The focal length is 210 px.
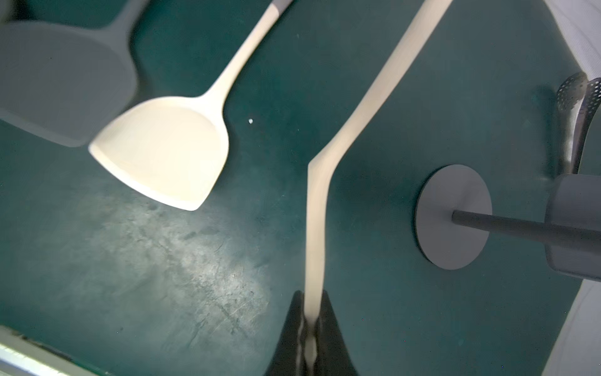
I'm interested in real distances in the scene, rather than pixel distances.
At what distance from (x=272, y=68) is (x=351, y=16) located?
0.397 feet

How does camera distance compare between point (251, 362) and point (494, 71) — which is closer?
point (251, 362)

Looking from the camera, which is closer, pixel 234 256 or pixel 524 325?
pixel 234 256

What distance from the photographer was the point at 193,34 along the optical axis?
214 millimetres

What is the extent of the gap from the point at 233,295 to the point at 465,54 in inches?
17.36

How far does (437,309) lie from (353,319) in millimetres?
135

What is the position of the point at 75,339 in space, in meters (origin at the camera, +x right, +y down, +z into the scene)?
(-0.213, 0.134, 0.194)

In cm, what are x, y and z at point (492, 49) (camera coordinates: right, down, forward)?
(29.1, -19.5, 33.0)

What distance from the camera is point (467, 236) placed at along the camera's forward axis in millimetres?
318

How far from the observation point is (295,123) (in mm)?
245

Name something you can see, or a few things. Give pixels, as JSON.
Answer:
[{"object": "cream spatula", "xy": [317, 211]}]

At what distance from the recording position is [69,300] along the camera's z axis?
0.19 meters

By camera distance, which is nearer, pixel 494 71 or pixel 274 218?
pixel 274 218

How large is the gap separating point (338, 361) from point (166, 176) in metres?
0.20

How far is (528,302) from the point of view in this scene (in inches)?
14.22

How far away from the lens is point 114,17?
0.20 meters

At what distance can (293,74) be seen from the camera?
0.24 meters

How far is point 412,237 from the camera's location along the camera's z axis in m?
0.29
